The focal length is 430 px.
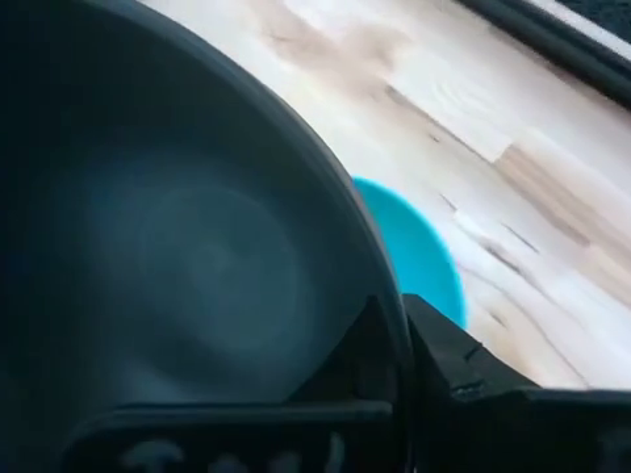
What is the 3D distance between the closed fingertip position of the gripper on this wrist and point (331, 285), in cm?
2.1

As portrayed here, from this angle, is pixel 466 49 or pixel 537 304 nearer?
pixel 537 304

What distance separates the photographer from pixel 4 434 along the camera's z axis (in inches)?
5.68

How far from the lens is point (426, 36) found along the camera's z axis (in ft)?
1.209

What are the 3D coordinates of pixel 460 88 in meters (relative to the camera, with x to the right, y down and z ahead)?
(0.121, -0.123, 0.348)

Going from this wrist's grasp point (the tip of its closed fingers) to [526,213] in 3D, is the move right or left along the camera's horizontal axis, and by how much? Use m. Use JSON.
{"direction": "right", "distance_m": 0.139}

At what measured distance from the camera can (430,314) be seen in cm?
9.1

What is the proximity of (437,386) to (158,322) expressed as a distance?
0.351ft

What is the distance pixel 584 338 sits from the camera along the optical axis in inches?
10.93

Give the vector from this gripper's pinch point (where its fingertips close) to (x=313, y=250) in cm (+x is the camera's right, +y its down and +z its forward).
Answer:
(-1.9, -1.5, 1.6)

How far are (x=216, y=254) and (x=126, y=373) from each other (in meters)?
0.053

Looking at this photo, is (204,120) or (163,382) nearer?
(204,120)

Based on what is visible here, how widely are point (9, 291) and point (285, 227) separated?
92 millimetres

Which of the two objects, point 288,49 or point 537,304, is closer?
point 537,304

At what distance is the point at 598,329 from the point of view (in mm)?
277

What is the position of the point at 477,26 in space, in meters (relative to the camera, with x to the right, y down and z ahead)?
(0.139, -0.180, 0.356)

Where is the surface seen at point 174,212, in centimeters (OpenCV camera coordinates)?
(-4.4, -0.8, 13.7)

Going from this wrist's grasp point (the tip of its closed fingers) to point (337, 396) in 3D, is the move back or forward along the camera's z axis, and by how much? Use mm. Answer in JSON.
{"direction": "back", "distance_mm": 49}

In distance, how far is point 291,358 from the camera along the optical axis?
135 millimetres

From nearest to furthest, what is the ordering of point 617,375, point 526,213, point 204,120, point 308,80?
point 204,120, point 617,375, point 526,213, point 308,80

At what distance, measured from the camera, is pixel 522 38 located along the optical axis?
340mm

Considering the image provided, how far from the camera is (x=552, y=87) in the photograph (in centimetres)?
32.5

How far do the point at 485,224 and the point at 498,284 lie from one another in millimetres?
47

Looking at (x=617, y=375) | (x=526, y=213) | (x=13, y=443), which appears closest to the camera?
(x=13, y=443)

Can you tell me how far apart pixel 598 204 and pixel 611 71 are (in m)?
0.103

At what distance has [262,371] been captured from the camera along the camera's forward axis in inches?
5.46

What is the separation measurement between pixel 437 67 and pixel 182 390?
325 mm
